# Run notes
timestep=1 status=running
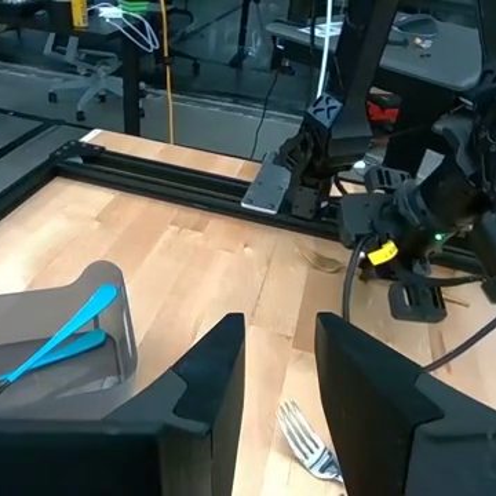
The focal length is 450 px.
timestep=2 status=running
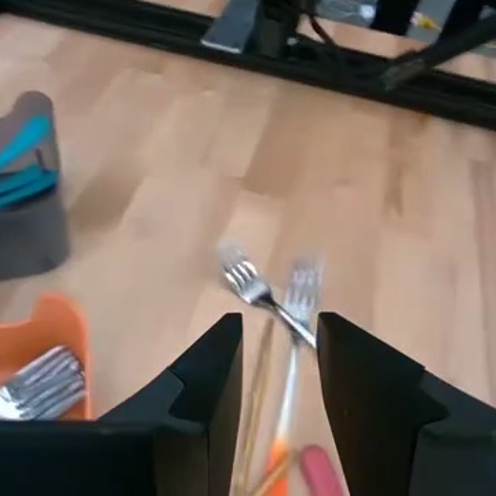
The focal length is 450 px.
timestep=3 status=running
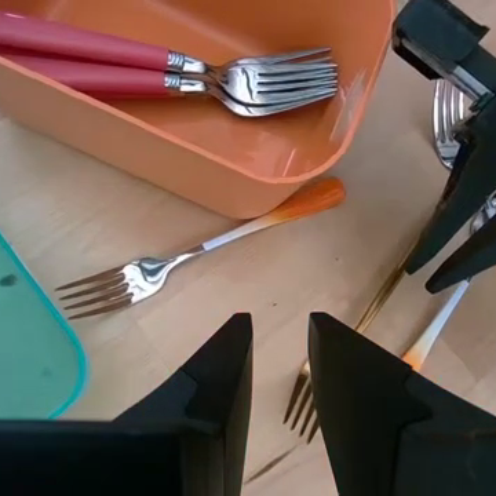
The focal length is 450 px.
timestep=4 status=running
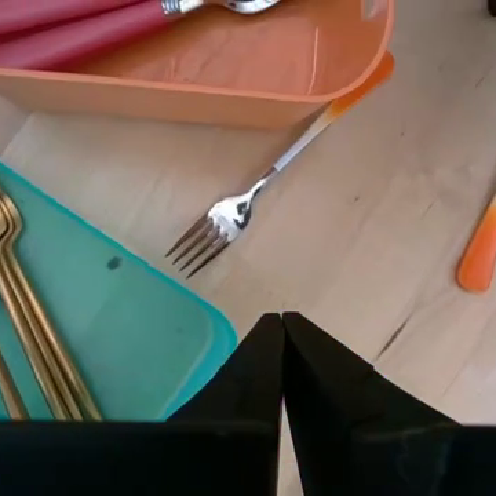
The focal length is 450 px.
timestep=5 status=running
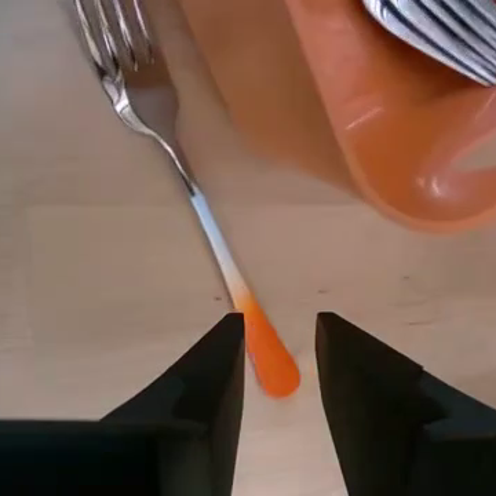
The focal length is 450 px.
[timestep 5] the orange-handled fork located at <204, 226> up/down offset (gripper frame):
0.9 cm up
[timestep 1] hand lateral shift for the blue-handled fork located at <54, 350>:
16.6 cm left
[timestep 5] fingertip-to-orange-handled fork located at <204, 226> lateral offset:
2.2 cm left
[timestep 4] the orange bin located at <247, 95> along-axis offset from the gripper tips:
8.6 cm
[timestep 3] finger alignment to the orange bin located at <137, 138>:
5.3 cm left, then 3.6 cm up
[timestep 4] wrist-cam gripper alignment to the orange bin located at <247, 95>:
0.6 cm left, then 5.3 cm up
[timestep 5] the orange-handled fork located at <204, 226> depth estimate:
16.1 cm
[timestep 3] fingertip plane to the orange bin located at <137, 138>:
9.7 cm
